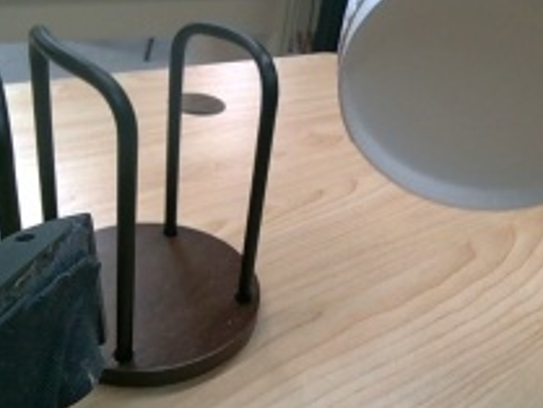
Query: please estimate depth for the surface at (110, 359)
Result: Around 23.6 cm
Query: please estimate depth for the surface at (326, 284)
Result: Around 31.3 cm
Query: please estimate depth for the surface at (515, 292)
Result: Around 32.9 cm
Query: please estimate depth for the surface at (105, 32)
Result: Around 162.4 cm
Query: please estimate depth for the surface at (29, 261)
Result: Around 7.5 cm
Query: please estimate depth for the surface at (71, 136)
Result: Around 42.2 cm
